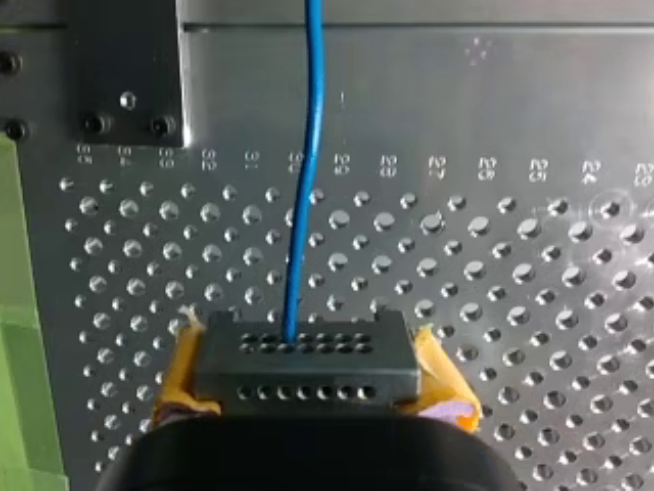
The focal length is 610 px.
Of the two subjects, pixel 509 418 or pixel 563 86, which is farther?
pixel 509 418

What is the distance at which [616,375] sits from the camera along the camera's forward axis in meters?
0.279

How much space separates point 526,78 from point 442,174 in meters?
0.048

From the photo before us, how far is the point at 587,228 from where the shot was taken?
0.262 meters

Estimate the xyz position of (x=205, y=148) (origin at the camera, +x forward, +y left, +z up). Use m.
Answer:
(0.273, 0.054, 0.043)

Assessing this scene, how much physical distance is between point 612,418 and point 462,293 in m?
0.090

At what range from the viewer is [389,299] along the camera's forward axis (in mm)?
283

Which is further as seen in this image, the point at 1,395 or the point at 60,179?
the point at 1,395

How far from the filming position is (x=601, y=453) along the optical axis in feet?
0.956

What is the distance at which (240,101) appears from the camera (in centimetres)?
26.5

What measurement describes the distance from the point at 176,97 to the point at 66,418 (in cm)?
18.9

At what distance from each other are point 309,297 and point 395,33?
12.0 centimetres

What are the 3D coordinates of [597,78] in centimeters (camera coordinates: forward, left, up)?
(24.4, -10.3, 6.4)

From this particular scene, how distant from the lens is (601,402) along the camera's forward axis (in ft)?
0.941

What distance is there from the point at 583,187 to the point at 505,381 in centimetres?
9.4

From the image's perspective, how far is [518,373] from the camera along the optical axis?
28.5 centimetres

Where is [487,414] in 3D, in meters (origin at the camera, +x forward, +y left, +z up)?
(0.296, -0.076, -0.080)

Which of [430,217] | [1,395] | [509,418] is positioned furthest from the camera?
[1,395]

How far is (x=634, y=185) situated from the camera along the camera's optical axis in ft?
0.834

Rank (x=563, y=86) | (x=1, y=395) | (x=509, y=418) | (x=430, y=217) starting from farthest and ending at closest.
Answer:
(x=1, y=395), (x=509, y=418), (x=430, y=217), (x=563, y=86)

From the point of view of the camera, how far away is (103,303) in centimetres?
30.4

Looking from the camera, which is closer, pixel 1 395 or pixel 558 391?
pixel 558 391

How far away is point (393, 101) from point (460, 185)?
0.148ft
